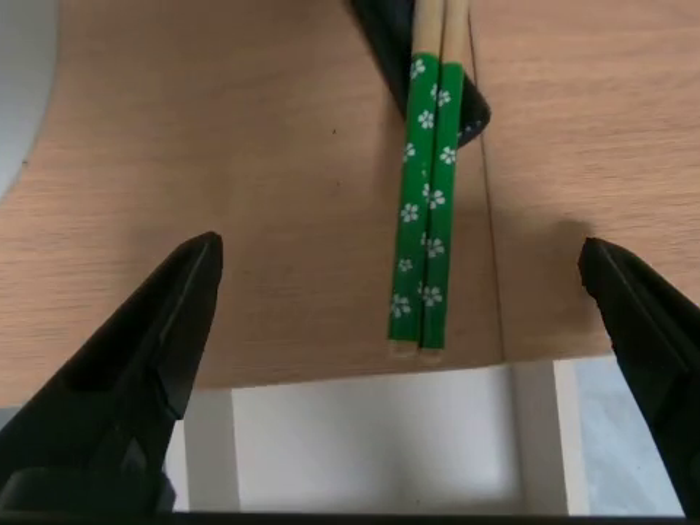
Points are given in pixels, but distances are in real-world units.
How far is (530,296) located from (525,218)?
0.98 inches

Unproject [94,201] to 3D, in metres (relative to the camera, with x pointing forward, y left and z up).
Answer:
(0.152, 0.080, 0.019)

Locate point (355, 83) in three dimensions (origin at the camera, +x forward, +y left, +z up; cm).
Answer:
(15.3, -0.2, 5.7)

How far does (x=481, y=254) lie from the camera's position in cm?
14.9

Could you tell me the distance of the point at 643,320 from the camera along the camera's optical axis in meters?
0.093

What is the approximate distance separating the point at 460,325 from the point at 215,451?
15.99 inches

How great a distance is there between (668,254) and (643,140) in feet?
0.123

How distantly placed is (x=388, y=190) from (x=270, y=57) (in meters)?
0.057

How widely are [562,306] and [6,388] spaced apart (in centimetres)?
17.4

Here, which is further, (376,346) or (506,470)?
(506,470)

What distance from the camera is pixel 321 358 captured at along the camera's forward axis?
14.8cm

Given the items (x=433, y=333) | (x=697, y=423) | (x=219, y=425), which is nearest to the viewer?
(x=697, y=423)

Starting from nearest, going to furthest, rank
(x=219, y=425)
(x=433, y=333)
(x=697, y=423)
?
(x=697, y=423) < (x=433, y=333) < (x=219, y=425)

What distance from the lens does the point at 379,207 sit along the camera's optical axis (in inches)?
5.91

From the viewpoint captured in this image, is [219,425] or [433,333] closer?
[433,333]

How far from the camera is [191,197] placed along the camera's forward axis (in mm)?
151

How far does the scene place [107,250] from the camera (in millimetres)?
151

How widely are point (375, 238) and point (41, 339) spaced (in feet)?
0.353

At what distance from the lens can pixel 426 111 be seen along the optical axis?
0.131 metres

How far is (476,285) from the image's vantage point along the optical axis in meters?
0.148

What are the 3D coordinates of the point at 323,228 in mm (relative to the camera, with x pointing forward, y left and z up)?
(150, 8, 11)

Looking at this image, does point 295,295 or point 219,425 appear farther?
point 219,425

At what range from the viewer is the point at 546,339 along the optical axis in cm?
14.4
